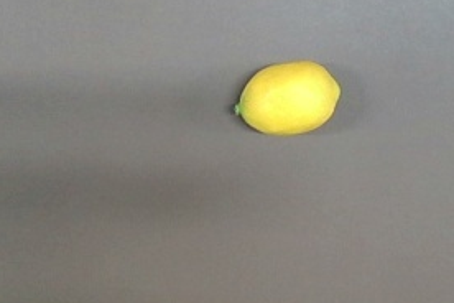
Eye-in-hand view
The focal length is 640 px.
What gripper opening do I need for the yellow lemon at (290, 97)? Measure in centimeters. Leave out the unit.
9
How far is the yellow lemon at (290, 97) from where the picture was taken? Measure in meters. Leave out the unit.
0.53
